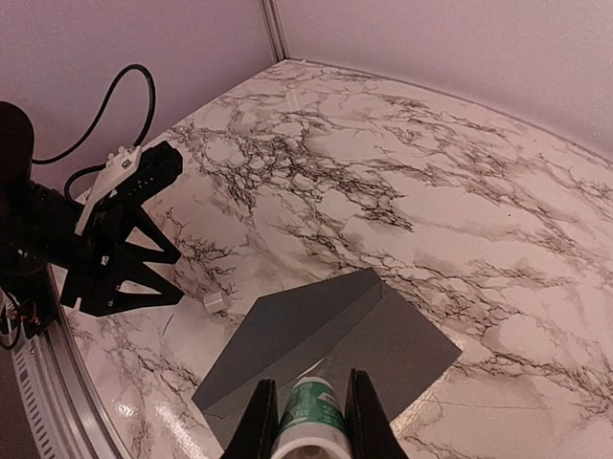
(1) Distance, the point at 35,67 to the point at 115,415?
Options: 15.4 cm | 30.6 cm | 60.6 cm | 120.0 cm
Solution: 60.6 cm
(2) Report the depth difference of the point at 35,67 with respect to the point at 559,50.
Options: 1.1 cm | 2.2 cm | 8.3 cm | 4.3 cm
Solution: 8.3 cm
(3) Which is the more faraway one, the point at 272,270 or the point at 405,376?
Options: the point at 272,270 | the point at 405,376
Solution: the point at 272,270
